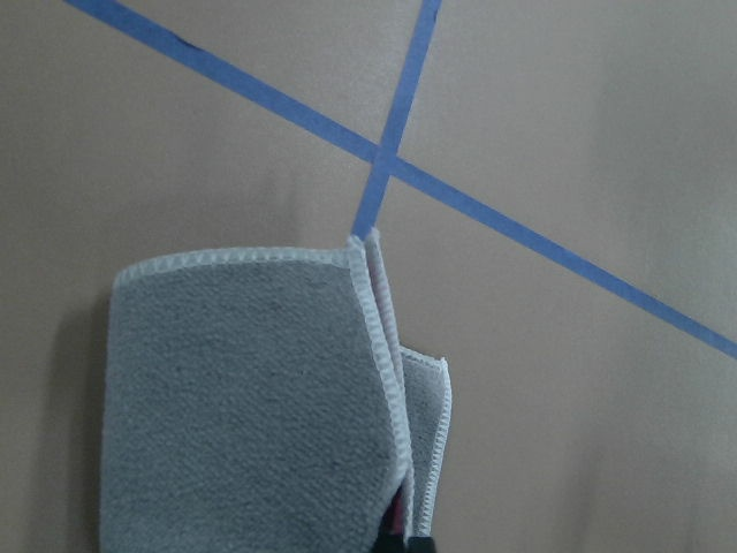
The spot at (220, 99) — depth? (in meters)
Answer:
0.221 m, roughly.
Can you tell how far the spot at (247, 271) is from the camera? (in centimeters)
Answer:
I'd say 18.3 cm.
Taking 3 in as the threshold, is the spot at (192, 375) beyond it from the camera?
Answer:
yes
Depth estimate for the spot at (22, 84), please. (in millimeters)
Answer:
Looks like 189 mm.
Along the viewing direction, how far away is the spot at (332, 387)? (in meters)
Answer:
Roughly 0.174 m.
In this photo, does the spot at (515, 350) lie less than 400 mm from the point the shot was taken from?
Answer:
yes
